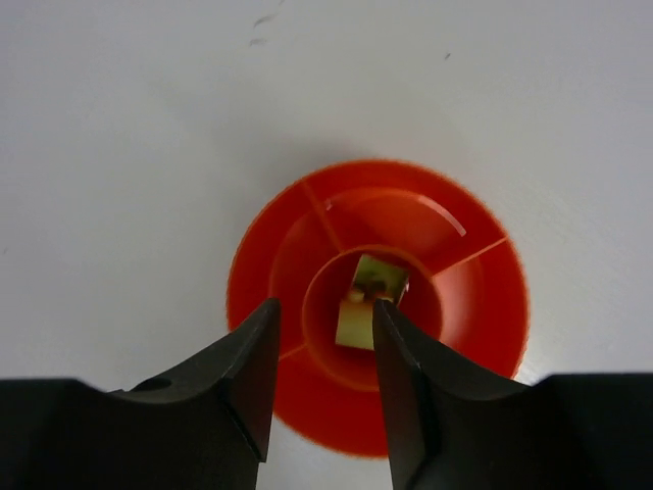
What's the camera's distance to the point at (x=212, y=295)? Answer in mm. A rough figure will do.
=> 301 mm
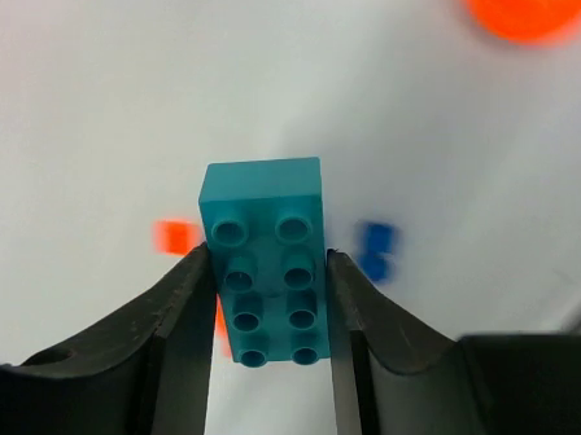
What's the camera's distance to the point at (x=458, y=97)? Answer in mm. A rough figure will do.
=> 192 mm
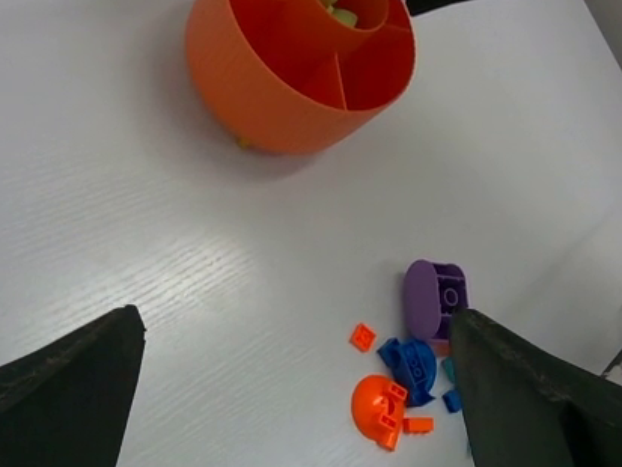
What's the camera's distance to the point at (x=591, y=344)? Answer in mm. A rough figure will do.
=> 582 mm
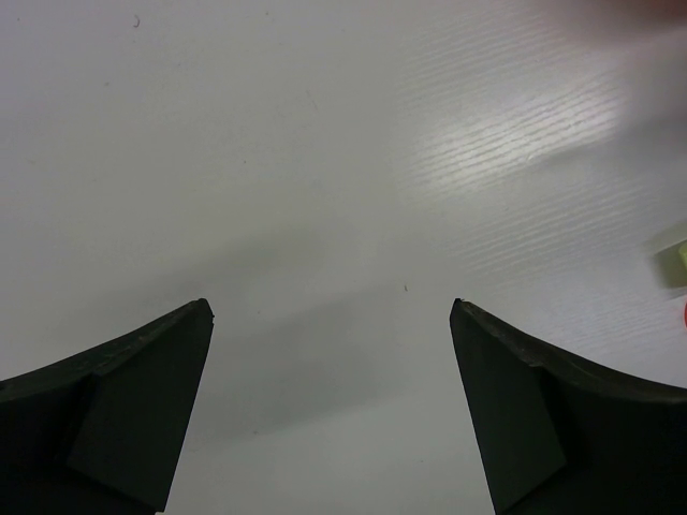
What's the camera's distance to the point at (x=668, y=340)? Answer in mm. A rough figure will do.
=> 268 mm
